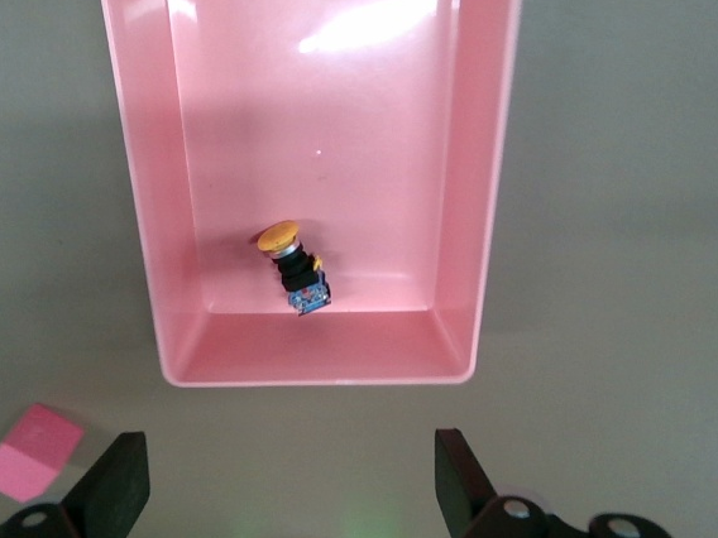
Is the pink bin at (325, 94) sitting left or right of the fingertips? Right.
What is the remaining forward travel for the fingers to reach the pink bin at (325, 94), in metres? The pink bin at (325, 94): 0.250 metres.
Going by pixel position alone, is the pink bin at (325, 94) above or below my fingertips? The pink bin at (325, 94) appears above the fingertips in the picture.
